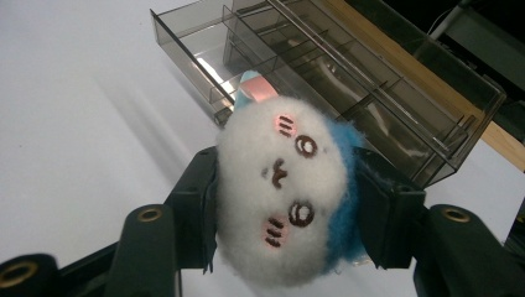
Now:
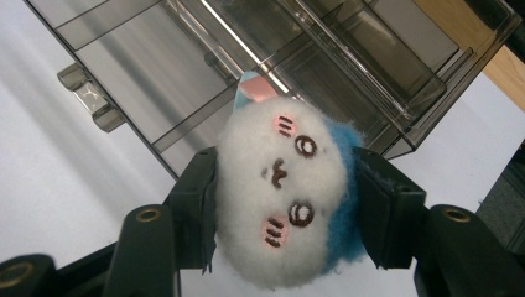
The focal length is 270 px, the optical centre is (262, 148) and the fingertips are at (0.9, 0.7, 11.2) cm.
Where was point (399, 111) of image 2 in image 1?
[441, 145]
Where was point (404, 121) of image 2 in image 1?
[445, 152]
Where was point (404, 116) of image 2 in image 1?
[444, 149]
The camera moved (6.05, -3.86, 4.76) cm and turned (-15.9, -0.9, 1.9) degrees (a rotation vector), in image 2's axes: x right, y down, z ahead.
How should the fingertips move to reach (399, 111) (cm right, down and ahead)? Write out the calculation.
Same point in image 1: (441, 145)
Lens distortion: small
With the camera's turn undone = (441, 145) rotated by (15.9, 0.9, -1.9) degrees = (454, 61)
Disparity in x = 454 − 399 = 55 px
Pixels from centre = 454 − 262 = 192 px
Depth = (focal length × move right − pixels from centre × move ahead) / disparity = (270 × 6.05 − 192 × 4.76) / 55 = (1633.5 − 913.92) / 55 = 719.58 / 55 = 13.1 cm
Right of the camera = (x − centre x) × depth / focal length = (399 − 262) × 13.1 / 270 = 6.6 cm
Down from the camera = (y − centre y) × depth / focal length = (111 − 148) × 13.1 / 270 = -1.8 cm
From the fingertips = (right, down, depth) − fingertips = (6.6, -1.8, 13.1) − (0.9, 0.7, 11.2) = (5.7, -2.5, 1.9) cm
Between the fingers? no
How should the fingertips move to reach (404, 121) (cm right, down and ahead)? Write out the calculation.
Same point in image 1: (445, 152)
Lens distortion: small
With the camera's turn undone = (445, 152) rotated by (15.9, 0.9, -1.9) degrees = (457, 68)
Disparity in x = 457 − 404 = 53 px
Pixels from centre = 457 − 262 = 195 px
Depth = (focal length × move right − pixels from centre × move ahead) / disparity = (270 × 6.05 − 195 × 4.76) / 53 = (1633.5 − 928.2) / 53 = 705.3 / 53 = 13.3 cm
Right of the camera = (x − centre x) × depth / focal length = (404 − 262) × 13.3 / 270 = 7.0 cm
Down from the camera = (y − centre y) × depth / focal length = (121 − 148) × 13.3 / 270 = -1.3 cm
From the fingertips = (right, down, depth) − fingertips = (7.0, -1.3, 13.3) − (0.9, 0.7, 11.2) = (6.1, -2.0, 2.1) cm
Between the fingers? no
